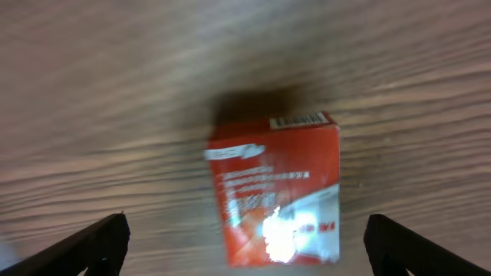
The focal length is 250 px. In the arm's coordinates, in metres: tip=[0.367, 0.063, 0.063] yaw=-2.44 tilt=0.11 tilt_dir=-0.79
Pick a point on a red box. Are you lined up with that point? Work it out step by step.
Red box: at (271, 156)
Spot straight below the gripper: (244, 178)
Gap right in the picture ≈ 0.015 m
Gap up in the picture ≈ 0.013 m
Picture right, in the arm's axes = (cos(yaw), sin(yaw)) = (cos(-2.44), sin(-2.44)) = (-0.764, -0.645)
Picture up, in the arm's axes = (-sin(yaw), cos(yaw)) = (0.645, -0.764)
Move = gap right * picture right + gap up * picture up = 0.015 * (-0.764, -0.645) + 0.013 * (0.645, -0.764) = (-0.003, -0.020) m
Target = tip + move = (0.367, 0.063) + (-0.003, -0.020) = (0.364, 0.043) m
Length of the move = sqrt((-0.003)^2 + (-0.020)^2) = 0.02022 m
Lined up (within 0.02 m)? 0.02022 >= 0.02, so no
